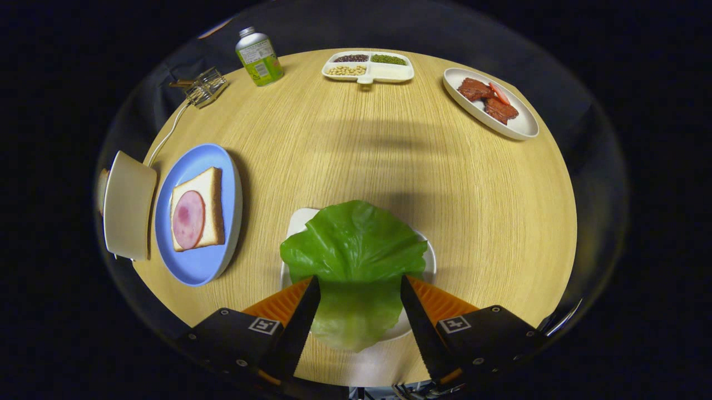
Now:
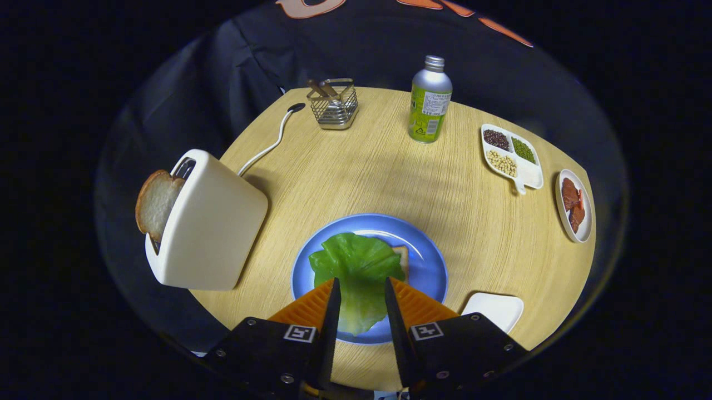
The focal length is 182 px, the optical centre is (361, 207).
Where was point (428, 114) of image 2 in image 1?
[250, 62]
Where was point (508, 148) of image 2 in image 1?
[363, 60]
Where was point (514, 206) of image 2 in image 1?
[363, 101]
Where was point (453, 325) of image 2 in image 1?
on the gripper
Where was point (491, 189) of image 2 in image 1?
[329, 93]
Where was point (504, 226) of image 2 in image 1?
[343, 121]
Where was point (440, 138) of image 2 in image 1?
[285, 76]
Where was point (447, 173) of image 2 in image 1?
[277, 98]
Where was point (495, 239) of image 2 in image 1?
[328, 137]
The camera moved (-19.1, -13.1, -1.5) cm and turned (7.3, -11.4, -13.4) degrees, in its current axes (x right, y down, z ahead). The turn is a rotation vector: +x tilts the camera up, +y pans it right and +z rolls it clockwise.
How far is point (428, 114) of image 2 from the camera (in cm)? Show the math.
Match in image 1: (250, 62)
Lens distortion: too large to triangulate
Depth by eye ≈ 24.4 cm
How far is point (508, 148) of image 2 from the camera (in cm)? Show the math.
Match in image 1: (363, 60)
Lens distortion: too large to triangulate
Depth by eye ≈ 27.9 cm
